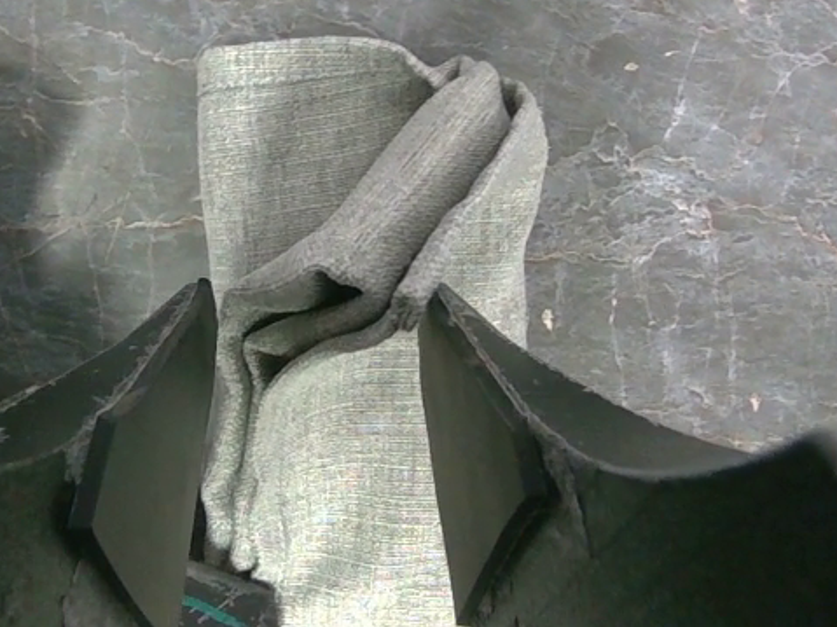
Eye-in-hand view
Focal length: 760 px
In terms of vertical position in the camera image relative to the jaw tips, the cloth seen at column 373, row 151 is further up.
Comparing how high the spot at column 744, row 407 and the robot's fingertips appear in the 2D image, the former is lower.
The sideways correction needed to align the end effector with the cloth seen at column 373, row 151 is 0.5 inches to the right.
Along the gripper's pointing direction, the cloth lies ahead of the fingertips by 1.9 inches.
